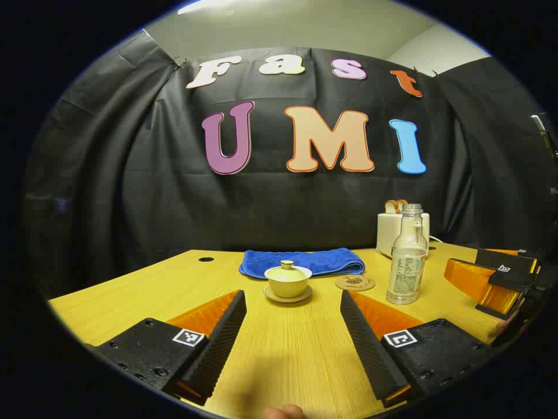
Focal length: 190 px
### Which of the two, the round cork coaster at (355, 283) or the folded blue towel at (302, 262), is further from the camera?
The folded blue towel.

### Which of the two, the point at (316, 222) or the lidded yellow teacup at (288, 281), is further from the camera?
The point at (316, 222).

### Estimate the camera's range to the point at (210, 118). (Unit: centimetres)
71.3 centimetres.

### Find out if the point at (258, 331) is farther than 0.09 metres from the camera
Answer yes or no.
Yes.

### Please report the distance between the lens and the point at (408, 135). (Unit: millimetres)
650 millimetres.

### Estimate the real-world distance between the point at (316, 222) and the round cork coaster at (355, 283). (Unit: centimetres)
36.9 centimetres.

